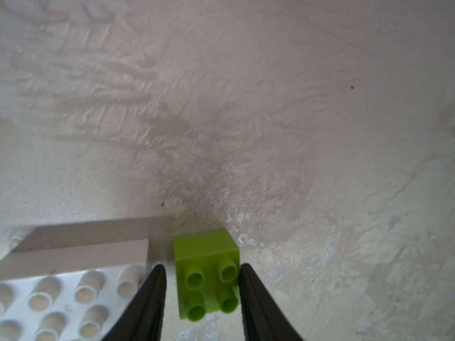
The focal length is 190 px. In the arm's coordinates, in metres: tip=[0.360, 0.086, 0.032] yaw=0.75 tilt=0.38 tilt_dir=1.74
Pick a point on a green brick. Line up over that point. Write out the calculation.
Green brick: at (206, 252)
Spot straight below the gripper: (203, 278)
Error right in the image ≈ 0.000 m
Error up in the image ≈ 0.015 m
Image right, in the arm's axes = (cos(yaw), sin(yaw)) = (cos(0.75), sin(0.75)) = (0.732, 0.682)
Image up, in the arm's axes = (-sin(yaw), cos(yaw)) = (-0.682, 0.732)
Move = error right * image right + error up * image up = 0.000 * (0.732, 0.682) + 0.015 * (-0.682, 0.732) = (-0.010, 0.011) m
Target = tip + move = (0.360, 0.086) + (-0.010, 0.011) = (0.350, 0.097) m
Length of the move = sqrt((-0.010)^2 + 0.011^2) = 0.015 m
Lined up before the move (within 0.02 m)? 0.015 < 0.02, so yes
